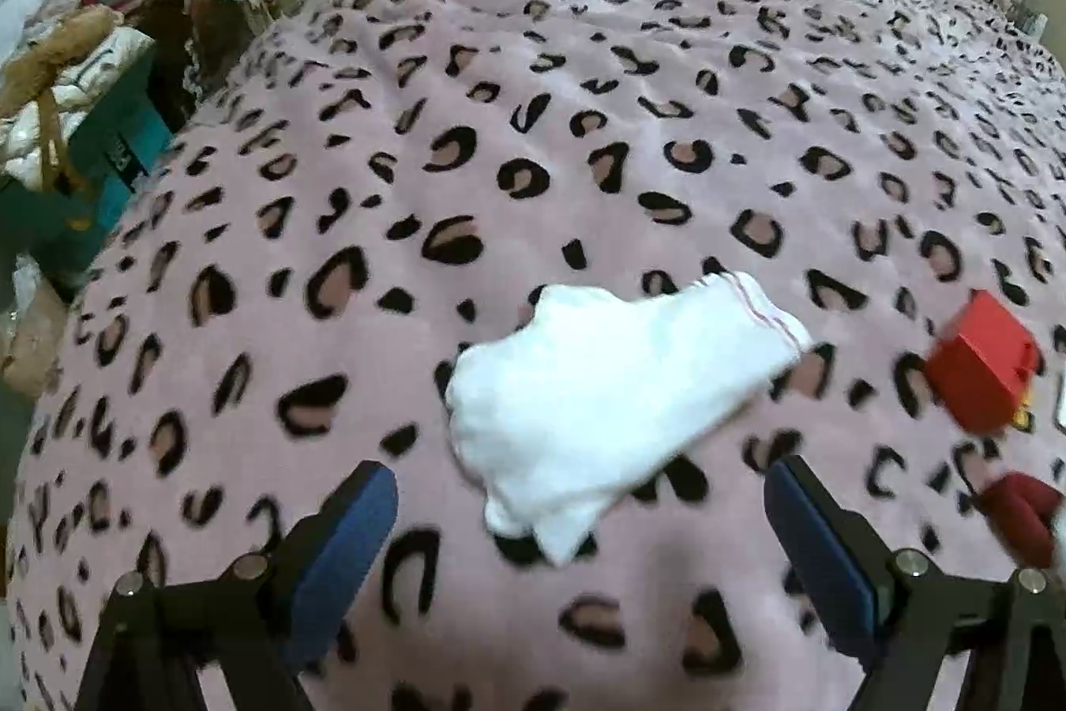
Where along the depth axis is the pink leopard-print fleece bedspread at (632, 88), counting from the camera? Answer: 29.6 cm.
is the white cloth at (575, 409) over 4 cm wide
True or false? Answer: True.
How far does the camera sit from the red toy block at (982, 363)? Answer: 16.8 cm.
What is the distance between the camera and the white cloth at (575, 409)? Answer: 15.5 cm.
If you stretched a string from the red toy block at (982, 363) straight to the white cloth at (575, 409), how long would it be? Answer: 18.9 cm.
